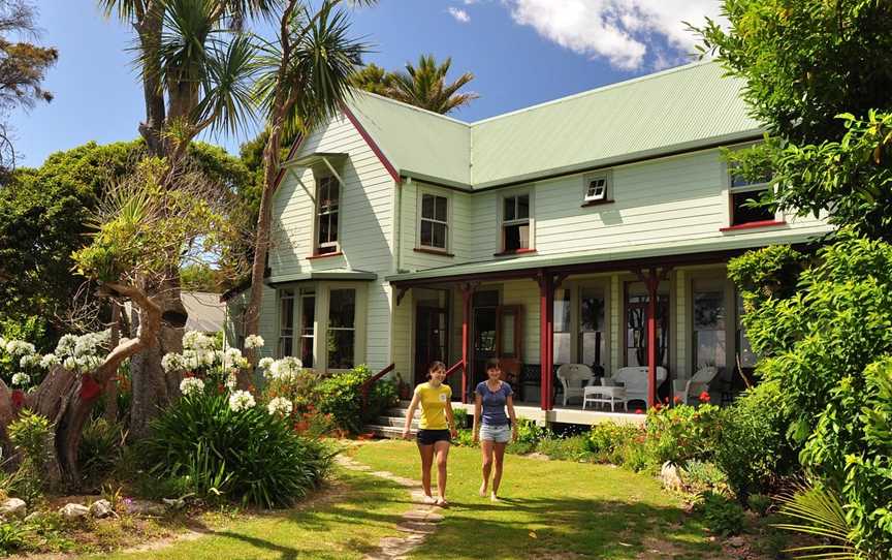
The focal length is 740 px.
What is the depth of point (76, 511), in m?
7.238
